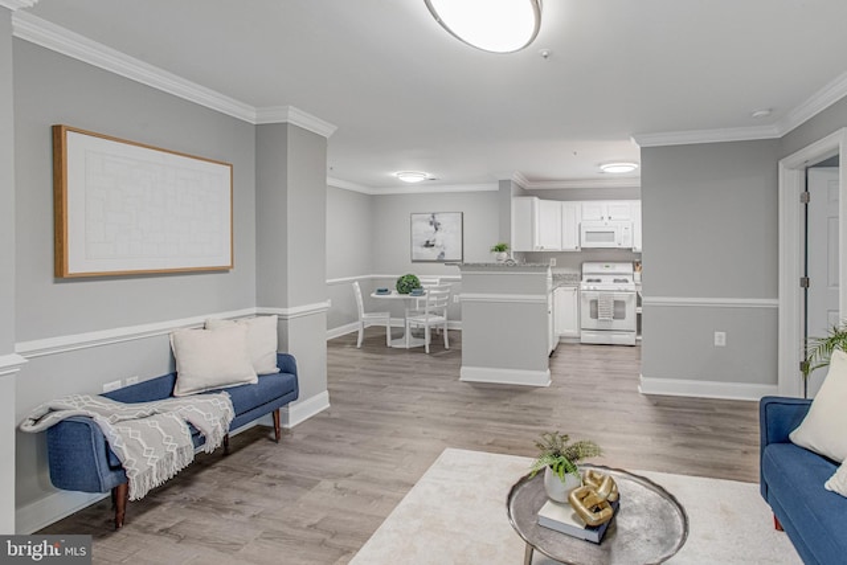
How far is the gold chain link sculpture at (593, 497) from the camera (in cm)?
190.5
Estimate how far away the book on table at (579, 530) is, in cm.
187.9
